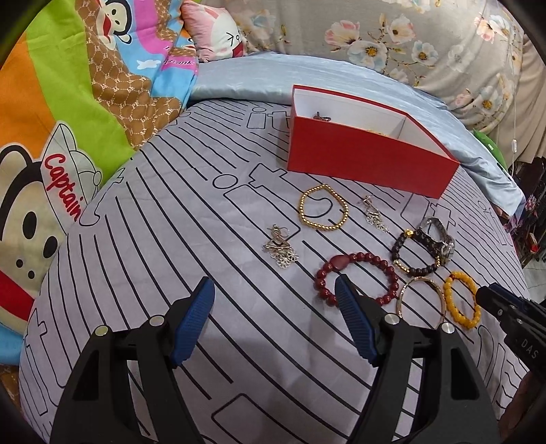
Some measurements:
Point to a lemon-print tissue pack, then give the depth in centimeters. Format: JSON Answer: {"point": null, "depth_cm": null}
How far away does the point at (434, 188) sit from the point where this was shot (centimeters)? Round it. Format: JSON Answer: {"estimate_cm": 22}
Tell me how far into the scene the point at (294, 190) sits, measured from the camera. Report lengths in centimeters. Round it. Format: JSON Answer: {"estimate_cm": 21}
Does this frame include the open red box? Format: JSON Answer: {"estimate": true}
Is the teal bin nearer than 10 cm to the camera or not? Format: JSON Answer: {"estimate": null}
